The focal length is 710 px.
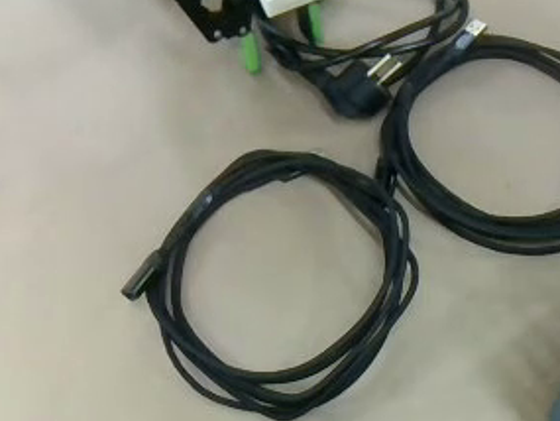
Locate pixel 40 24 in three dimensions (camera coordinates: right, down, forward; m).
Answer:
(-0.218, -0.171, 0.608)

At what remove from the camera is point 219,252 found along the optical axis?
0.456m

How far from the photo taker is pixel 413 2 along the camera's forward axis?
0.544 meters

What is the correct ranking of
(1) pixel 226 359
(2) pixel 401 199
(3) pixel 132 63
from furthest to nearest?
(3) pixel 132 63
(2) pixel 401 199
(1) pixel 226 359

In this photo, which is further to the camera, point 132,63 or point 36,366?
point 132,63

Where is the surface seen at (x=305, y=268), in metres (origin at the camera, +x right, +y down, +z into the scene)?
(0.016, 0.036, 0.440)

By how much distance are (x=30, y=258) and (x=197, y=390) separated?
0.535 ft

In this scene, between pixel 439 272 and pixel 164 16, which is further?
pixel 164 16

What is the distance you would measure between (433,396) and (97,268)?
9.25 inches

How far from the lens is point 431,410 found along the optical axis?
381mm

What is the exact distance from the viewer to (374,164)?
1.545 feet

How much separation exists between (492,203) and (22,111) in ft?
1.223

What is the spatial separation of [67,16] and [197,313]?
1.060 ft

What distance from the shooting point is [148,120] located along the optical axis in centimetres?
52.4

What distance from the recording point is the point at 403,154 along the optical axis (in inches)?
17.82

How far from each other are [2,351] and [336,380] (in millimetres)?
230

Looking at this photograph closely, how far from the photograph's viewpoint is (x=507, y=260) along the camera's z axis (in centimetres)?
42.0

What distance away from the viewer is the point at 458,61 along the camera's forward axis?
493 mm

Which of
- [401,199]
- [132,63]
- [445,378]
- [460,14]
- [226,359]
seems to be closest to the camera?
[445,378]

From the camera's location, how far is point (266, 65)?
531 millimetres

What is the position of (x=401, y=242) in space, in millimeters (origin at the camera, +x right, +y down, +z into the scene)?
(71, 18, 410)

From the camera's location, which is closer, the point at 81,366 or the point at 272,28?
the point at 81,366

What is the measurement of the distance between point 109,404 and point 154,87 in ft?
0.801
